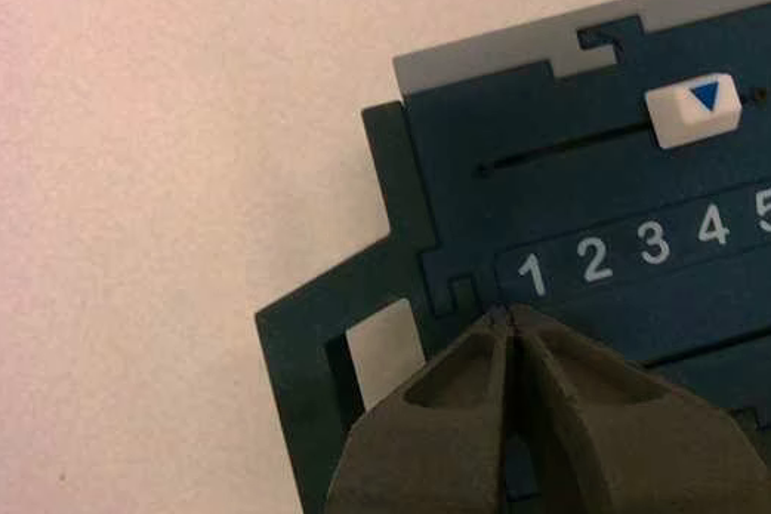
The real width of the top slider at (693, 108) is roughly 1.9 cm.
